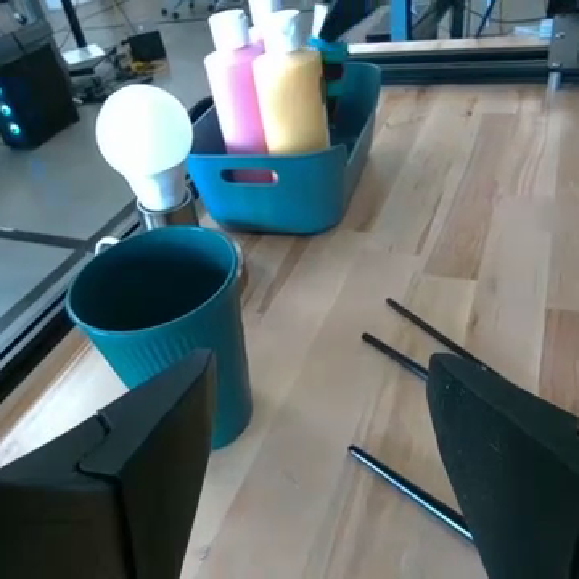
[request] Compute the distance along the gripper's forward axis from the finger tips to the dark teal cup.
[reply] Approximately 173 millimeters.
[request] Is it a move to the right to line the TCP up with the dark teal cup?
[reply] No.
